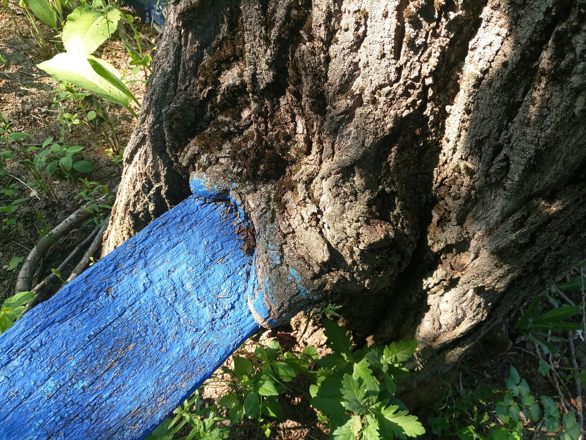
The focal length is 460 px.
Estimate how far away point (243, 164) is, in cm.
42.1
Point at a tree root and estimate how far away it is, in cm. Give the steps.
Pixel: (47, 243)
Endpoints: (14, 289), (117, 186)
Apparent size = sqrt((117 - 14)^2 + (289 - 186)^2) = 146 px
Physical size ≈ 21.1 cm
Distance from the camera = focal length * physical size / apparent size = 460 * 21.1 / 146 = 66.5 cm
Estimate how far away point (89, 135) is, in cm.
76.6
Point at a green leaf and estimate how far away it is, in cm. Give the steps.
Pixel: (85, 76)
Endpoints: (43, 62), (129, 99)
Apparent size = sqrt((129 - 43)^2 + (99 - 62)^2) = 94 px
Physical size ≈ 13.5 cm
Distance from the camera = focal length * physical size / apparent size = 460 * 13.5 / 94 = 66.1 cm
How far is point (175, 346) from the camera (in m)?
0.406
